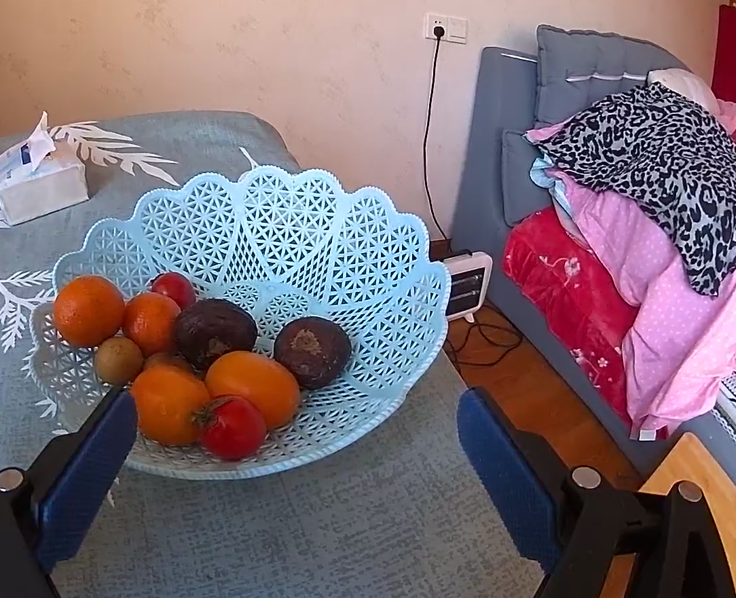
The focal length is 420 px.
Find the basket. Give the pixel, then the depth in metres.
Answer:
[299, 214], 0.275 metres

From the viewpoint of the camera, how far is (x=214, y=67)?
972mm

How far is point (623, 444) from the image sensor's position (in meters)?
1.020

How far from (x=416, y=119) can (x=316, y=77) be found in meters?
0.393

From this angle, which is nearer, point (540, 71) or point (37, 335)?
point (37, 335)

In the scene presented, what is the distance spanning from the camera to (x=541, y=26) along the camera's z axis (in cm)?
109.8

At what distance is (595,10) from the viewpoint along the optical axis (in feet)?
4.408

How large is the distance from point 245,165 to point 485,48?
1255 mm

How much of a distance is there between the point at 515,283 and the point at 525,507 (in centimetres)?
137.7

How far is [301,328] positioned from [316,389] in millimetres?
33

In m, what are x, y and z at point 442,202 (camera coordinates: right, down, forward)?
(0.300, -0.373, 1.603)

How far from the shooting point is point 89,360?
177 millimetres

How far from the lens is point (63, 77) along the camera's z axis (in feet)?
2.553

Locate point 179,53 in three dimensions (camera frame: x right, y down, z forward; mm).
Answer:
(-485, -668, 903)

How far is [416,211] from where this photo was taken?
1.580 m

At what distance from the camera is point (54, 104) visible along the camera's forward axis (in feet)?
2.654

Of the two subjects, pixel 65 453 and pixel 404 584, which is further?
pixel 404 584

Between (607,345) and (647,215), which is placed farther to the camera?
(607,345)
